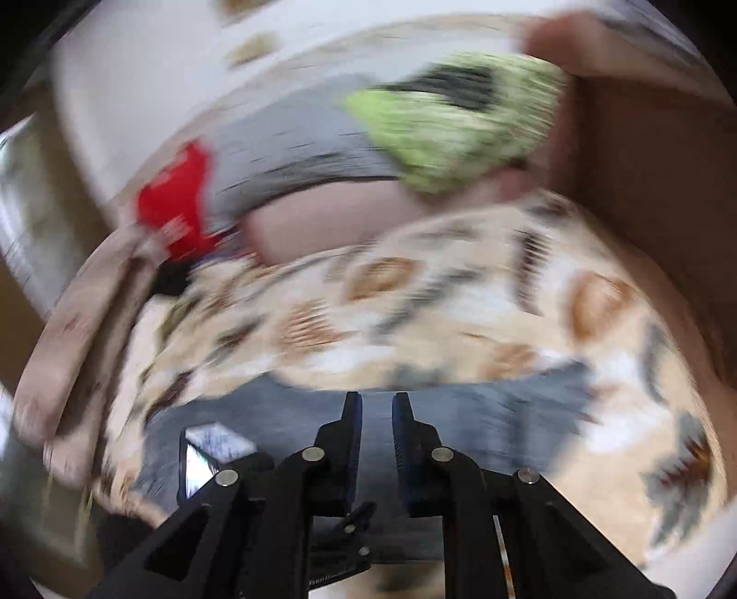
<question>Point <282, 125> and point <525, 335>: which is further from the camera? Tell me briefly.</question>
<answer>Farther: point <282, 125></answer>
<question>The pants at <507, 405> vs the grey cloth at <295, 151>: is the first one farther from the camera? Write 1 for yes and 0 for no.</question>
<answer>0</answer>
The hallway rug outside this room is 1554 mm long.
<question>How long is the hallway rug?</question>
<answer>The hallway rug is 1554 mm long.</answer>
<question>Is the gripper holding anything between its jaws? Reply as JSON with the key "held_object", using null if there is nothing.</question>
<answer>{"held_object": null}</answer>
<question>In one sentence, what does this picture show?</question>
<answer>It shows a blurry view past a black gripper of a blue-grey cloth lying on a patterned blanket, with soft furnishings behind it.</answer>
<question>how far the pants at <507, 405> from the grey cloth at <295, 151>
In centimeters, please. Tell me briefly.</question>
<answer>69.8 centimeters or so.</answer>
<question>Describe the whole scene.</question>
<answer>A black two-jawed gripper points toward a sofa or bed covered with a cream blanket patterned with brown and grey leaf-like shapes. A blue-grey piece of cloth or clothing lies on the blanket in front of the gripper. Behind it are a red item, a grey cushion-like item and a green patterned item, and the picture is rather blurry.</answer>
